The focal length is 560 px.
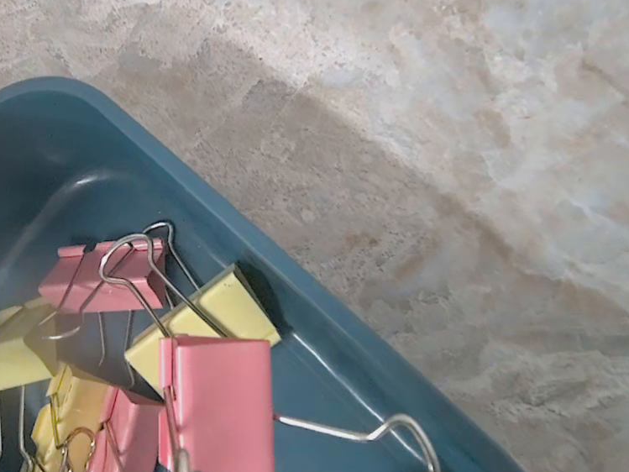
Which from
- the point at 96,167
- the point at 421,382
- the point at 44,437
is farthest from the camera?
the point at 96,167

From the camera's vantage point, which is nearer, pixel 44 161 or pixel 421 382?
pixel 421 382

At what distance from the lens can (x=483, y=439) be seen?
0.488 feet

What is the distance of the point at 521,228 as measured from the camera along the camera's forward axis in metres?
0.221

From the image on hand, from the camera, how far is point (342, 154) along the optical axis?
0.235 metres

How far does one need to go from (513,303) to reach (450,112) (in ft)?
0.225

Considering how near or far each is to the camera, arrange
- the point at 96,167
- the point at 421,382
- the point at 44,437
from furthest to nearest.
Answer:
the point at 96,167 > the point at 44,437 > the point at 421,382

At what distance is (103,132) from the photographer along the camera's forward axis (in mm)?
203

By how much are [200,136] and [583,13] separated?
0.153m

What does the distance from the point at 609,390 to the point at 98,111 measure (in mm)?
186

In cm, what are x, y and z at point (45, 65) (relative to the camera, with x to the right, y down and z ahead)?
(-14.2, -8.3, 26.9)

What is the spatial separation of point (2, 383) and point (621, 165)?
24.3 centimetres

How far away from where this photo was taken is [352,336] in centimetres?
15.7

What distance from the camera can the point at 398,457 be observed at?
210 mm

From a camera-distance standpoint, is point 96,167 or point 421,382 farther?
point 96,167

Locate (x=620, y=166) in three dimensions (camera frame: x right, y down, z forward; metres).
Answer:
(0.099, -0.023, 0.220)

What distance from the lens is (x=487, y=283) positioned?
0.719 feet

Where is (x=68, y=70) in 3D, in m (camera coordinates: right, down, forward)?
(-0.127, -0.079, 0.266)

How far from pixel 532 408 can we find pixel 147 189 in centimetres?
16.0

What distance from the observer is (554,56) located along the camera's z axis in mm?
231

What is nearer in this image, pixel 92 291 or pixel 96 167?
pixel 92 291

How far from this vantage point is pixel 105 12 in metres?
0.269
